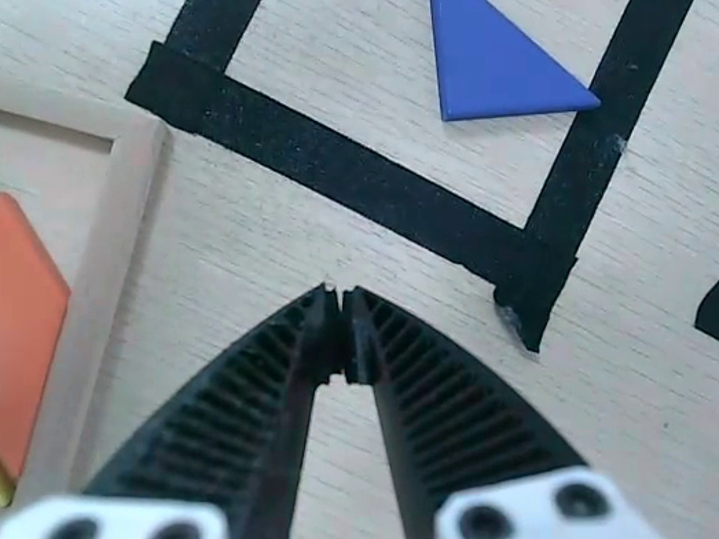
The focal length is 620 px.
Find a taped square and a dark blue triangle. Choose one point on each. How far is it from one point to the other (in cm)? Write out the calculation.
Taped square: pixel (327, 161), depth ≈ 18.4 cm
Dark blue triangle: pixel (494, 54), depth ≈ 18.2 cm
Offset across the image ≈ 5.8 cm
Depth offset = 18.4 − 18.2 = 0.2 cm
Distance = √(offset across the image² + depth offset²) = √(5.8² + 0.2²) = 5.8 cm
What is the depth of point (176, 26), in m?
0.180
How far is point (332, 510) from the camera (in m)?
0.182
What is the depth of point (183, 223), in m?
0.179
